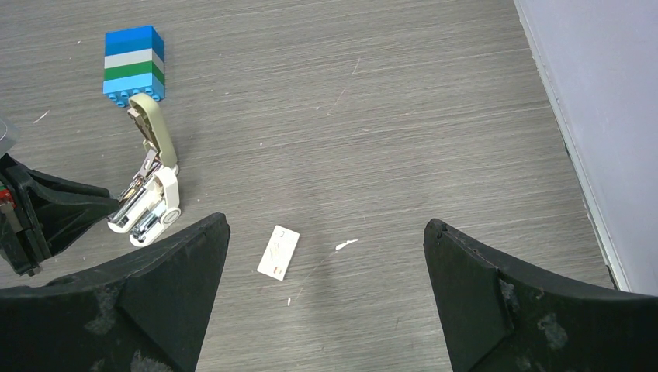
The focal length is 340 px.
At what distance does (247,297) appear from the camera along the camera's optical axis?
373mm

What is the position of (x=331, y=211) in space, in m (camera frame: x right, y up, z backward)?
(0.001, -0.029, -0.397)

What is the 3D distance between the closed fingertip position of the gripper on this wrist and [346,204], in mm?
250

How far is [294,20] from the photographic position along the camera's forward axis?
1.563ft

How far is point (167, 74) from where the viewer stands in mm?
460

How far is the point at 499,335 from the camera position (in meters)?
0.08

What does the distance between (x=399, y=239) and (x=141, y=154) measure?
0.34 meters

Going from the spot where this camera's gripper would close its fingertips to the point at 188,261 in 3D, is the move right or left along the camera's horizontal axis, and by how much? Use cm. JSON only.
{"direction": "left", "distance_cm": 4.3}

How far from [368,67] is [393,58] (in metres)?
0.04

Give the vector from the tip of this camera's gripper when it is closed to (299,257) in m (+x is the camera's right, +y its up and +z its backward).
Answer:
(-0.032, -0.064, -0.234)

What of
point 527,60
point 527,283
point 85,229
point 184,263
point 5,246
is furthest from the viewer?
point 527,60

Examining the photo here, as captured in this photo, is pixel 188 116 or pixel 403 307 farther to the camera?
pixel 188 116

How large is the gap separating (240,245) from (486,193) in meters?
0.29

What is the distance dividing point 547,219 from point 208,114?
0.44 meters

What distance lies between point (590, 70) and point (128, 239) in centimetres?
59.6

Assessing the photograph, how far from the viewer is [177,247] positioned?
10.3cm

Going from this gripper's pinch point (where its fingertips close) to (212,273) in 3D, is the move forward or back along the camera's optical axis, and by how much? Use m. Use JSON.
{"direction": "back", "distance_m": 0.018}

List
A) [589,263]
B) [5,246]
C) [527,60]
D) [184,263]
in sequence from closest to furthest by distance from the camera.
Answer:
[184,263] → [5,246] → [589,263] → [527,60]

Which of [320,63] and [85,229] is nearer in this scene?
[85,229]

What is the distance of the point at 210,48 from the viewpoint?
0.47 metres

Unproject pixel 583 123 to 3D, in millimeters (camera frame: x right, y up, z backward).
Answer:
(325, 82, -426)

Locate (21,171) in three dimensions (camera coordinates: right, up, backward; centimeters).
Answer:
(-25.1, 1.3, -26.9)

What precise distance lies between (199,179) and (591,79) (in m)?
0.50

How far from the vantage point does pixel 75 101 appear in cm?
45.5

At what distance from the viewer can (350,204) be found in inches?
15.67

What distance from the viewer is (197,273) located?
116 mm

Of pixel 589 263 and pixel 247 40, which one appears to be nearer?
pixel 589 263
